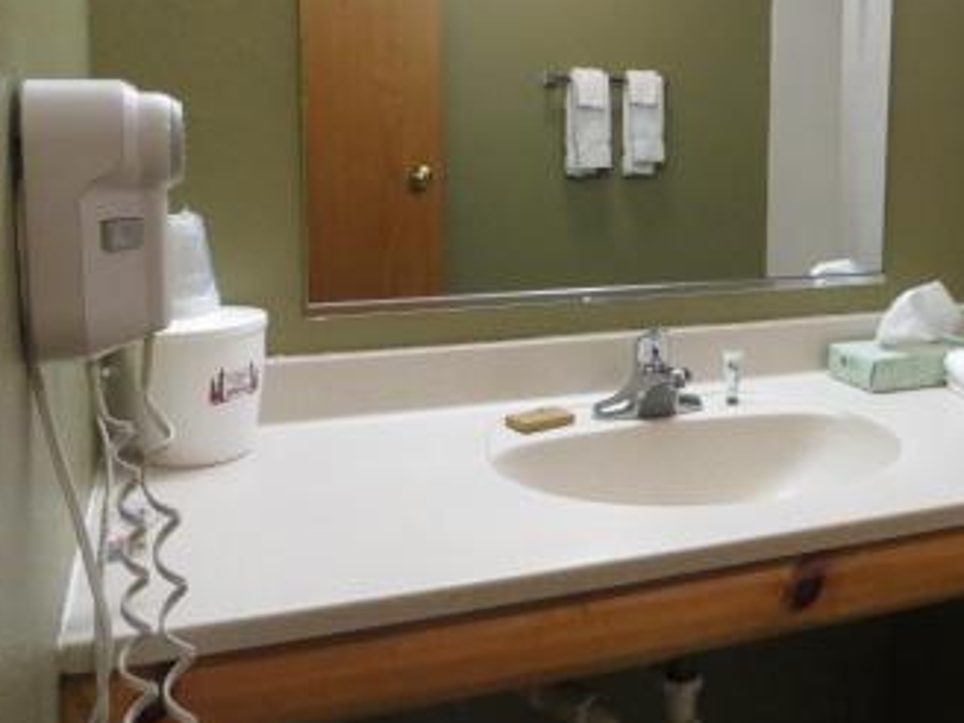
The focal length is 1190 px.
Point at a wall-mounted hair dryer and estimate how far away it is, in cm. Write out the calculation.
Position in the image: (95, 213)
Endpoints: (89, 354), (101, 80)
Apparent span = sqrt((101 - 89)^2 + (354 - 80)^2) = 274 px
Physical span: about 19.7 cm
Depth = focal length * physical span / apparent span = 1190 * 19.7 / 274 = 85.6 cm
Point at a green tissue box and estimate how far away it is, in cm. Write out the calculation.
Position in the image: (889, 365)
Endpoints: (830, 365), (941, 365)
Apparent span = 941 - 830 = 111 px
Physical span: about 15.2 cm
Depth = focal length * physical span / apparent span = 1190 * 15.2 / 111 = 163.0 cm
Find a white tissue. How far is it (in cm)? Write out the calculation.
Position in the image: (921, 315)
Endpoints: (880, 333), (956, 304)
Apparent span = sqrt((956 - 880)^2 + (333 - 304)^2) = 81 px
Physical span: about 11.6 cm
Depth = focal length * physical span / apparent span = 1190 * 11.6 / 81 = 170.4 cm
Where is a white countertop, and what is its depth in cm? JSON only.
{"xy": [521, 542], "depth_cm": 113.4}
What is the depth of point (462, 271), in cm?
155.7
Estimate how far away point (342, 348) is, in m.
1.492
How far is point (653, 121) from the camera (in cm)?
166.5
